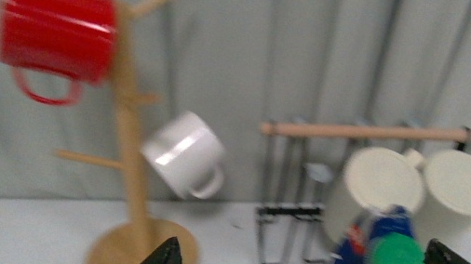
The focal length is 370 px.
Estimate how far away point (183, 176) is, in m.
0.368
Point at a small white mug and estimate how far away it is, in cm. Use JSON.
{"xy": [185, 152], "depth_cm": 36.4}
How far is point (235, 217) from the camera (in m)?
0.522
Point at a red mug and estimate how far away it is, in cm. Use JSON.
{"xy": [56, 23], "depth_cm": 24.7}
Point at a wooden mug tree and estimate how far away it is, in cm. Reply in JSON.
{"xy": [130, 149], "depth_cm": 34.3}
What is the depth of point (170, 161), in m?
0.358
